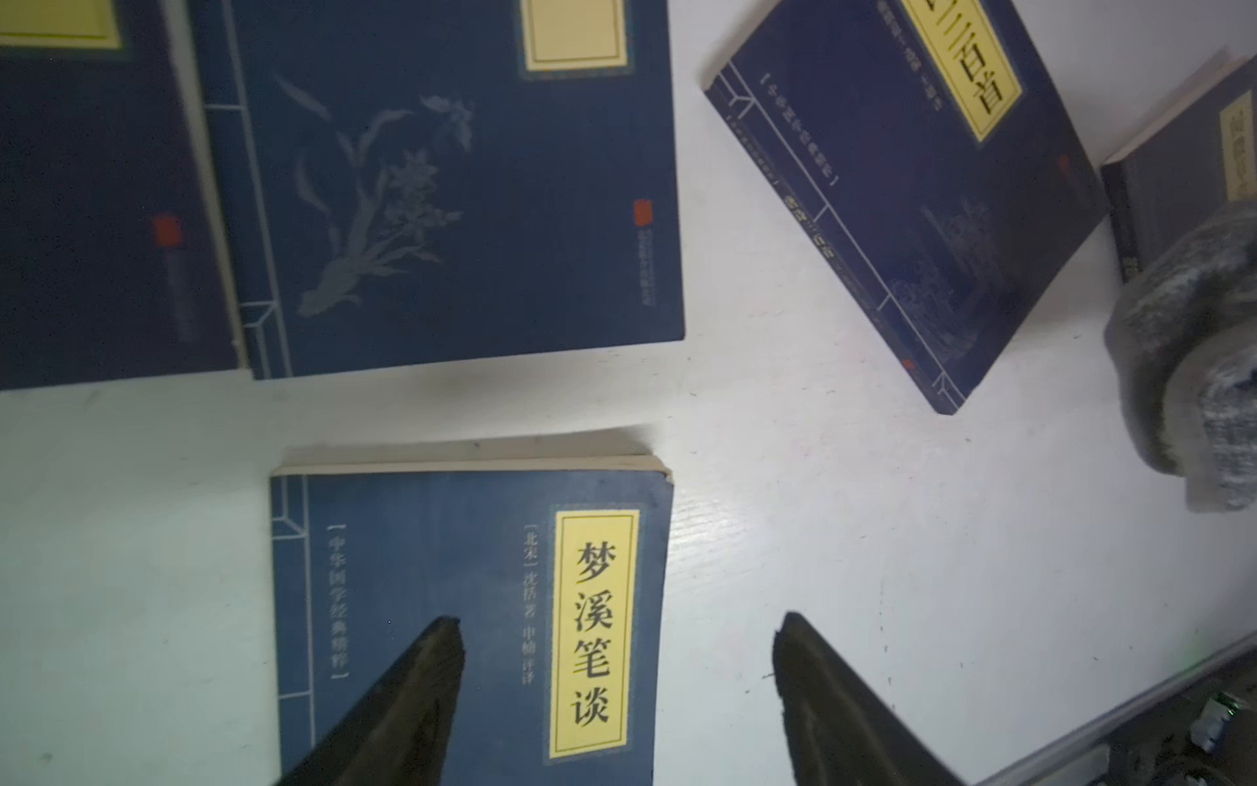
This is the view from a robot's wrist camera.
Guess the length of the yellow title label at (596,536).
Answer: Looks like 9.7 cm.
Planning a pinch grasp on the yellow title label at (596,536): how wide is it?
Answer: I'd put it at 3.1 cm.
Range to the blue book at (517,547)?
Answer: The camera is 16.0 cm from the blue book at (517,547).
